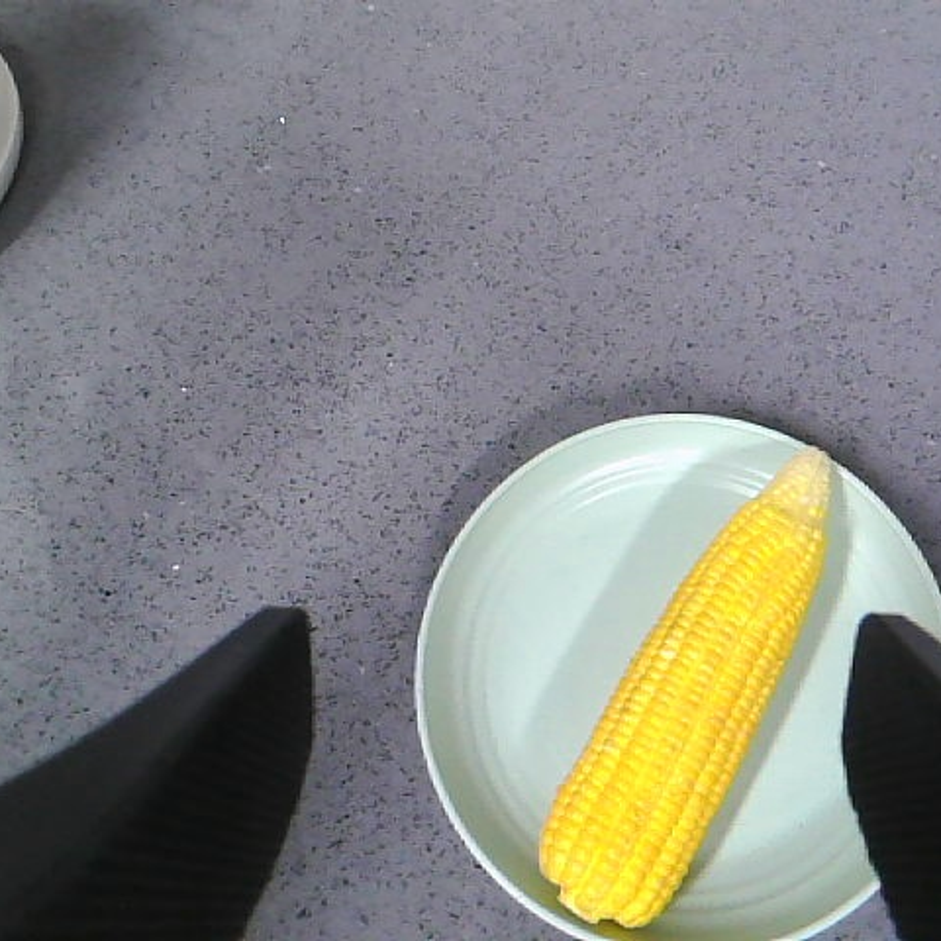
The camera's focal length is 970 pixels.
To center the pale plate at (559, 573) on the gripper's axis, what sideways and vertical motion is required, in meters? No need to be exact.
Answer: 0.01 m left, 0.12 m down
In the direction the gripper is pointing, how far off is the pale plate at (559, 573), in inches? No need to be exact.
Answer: 10 in
